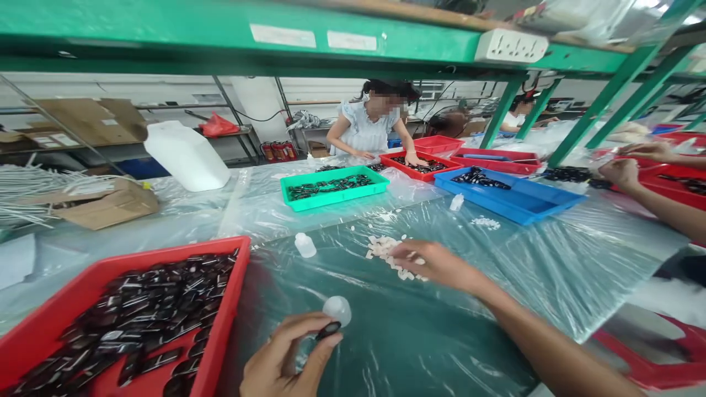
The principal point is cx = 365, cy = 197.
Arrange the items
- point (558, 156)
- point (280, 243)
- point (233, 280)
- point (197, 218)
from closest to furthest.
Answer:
point (233, 280) < point (280, 243) < point (197, 218) < point (558, 156)

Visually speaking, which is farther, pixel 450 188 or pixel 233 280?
pixel 450 188

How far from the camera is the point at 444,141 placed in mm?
1221

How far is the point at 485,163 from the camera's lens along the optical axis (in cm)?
85.1

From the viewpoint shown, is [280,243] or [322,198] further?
[322,198]

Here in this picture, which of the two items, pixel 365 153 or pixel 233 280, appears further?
pixel 365 153

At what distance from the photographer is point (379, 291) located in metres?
0.318

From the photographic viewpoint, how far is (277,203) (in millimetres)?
613

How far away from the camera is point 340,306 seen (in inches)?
9.41

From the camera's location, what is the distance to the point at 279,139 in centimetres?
282.9

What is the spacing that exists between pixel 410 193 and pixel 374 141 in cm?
70.2

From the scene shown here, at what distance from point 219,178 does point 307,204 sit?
1.544 ft

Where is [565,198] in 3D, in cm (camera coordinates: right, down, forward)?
(64.1, 0.6, 55.2)

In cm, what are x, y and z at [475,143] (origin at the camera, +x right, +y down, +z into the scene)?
(77.8, -50.8, 122.0)

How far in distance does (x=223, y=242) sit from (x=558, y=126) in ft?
5.027

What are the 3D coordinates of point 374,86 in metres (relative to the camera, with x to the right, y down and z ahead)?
(0.037, -0.665, 0.780)

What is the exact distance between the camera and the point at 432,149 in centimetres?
105.6

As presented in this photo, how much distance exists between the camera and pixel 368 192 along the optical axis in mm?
636

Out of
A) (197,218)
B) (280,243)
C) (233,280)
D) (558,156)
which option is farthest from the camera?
(558,156)

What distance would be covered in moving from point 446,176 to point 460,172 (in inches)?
3.75

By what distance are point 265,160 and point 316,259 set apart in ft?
11.242

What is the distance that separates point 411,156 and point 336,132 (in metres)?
0.455

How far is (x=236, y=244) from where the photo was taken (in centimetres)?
39.3
